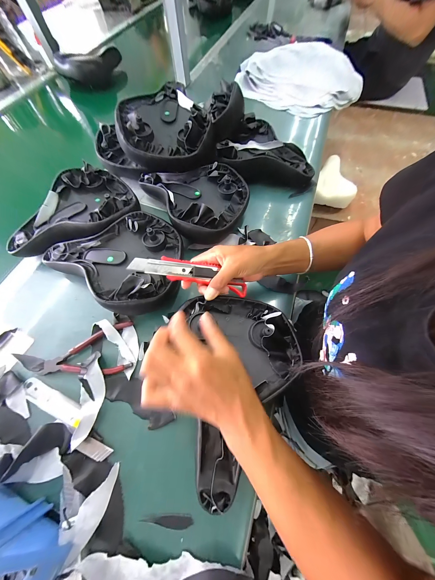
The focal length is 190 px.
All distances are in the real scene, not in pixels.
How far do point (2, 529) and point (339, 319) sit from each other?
1.309ft

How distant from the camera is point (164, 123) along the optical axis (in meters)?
0.406

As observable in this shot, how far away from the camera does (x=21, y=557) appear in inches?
7.28

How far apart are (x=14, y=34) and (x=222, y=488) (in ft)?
4.806

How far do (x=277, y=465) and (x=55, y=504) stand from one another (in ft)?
0.944

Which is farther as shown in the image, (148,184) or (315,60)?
(315,60)

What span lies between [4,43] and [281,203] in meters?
1.178

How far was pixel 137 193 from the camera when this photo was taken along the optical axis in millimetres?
486

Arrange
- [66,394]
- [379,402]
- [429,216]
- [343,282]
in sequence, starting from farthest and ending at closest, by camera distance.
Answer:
[66,394], [343,282], [429,216], [379,402]

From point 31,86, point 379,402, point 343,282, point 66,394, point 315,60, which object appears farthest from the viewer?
point 31,86

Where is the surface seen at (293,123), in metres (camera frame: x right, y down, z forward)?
(0.256, -0.561, 0.653)

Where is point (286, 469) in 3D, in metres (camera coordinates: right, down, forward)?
(0.064, 0.164, 0.178)

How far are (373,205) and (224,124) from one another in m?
0.610

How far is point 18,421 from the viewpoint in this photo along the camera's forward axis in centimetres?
27.6

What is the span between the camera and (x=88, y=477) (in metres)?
0.246

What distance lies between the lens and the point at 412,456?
113mm

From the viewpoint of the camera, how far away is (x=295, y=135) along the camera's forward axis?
672mm

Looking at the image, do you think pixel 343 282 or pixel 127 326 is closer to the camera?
pixel 343 282

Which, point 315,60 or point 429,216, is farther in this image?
point 315,60

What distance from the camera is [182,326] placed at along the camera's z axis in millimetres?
206

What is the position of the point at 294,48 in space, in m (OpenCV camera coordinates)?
(0.286, -0.898, 0.722)

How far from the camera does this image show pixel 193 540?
0.228 meters

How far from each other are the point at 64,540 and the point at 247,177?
0.640 metres
